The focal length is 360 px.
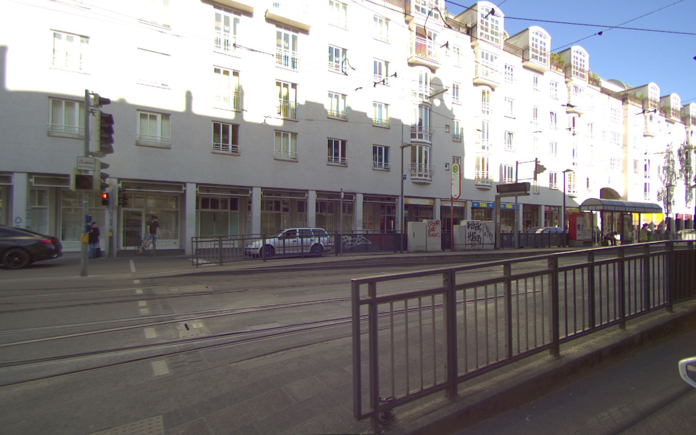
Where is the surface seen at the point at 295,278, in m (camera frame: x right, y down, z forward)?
(-1.47, 1.51, 9.55)

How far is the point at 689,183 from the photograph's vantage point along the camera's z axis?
5229 cm

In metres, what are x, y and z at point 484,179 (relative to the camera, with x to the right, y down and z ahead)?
(10.64, -3.13, 28.49)

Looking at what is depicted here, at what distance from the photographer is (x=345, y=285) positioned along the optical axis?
871 cm

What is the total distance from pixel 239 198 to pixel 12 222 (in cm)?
1021

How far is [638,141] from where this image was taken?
143ft

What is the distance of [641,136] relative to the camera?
43.9 metres

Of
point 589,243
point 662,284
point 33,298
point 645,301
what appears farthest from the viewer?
point 589,243

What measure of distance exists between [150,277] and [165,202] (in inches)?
463

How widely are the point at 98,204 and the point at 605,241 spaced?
2818 cm

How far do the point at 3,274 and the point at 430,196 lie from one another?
2277 cm

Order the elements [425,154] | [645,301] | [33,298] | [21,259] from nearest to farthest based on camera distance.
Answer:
1. [645,301]
2. [33,298]
3. [21,259]
4. [425,154]

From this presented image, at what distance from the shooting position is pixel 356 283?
887cm

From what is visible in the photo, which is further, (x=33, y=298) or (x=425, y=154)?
(x=425, y=154)

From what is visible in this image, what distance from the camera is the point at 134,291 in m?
8.07

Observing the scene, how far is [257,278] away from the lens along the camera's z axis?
32.0 ft

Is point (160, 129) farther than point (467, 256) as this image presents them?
Yes

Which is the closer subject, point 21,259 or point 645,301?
point 645,301

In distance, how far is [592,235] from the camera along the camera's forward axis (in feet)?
77.5

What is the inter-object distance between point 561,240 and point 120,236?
25.2 m

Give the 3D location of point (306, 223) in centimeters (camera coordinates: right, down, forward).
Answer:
(-264, 16, 2109)

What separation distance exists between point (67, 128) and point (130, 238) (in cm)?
592

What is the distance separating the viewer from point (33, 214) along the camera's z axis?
17572mm
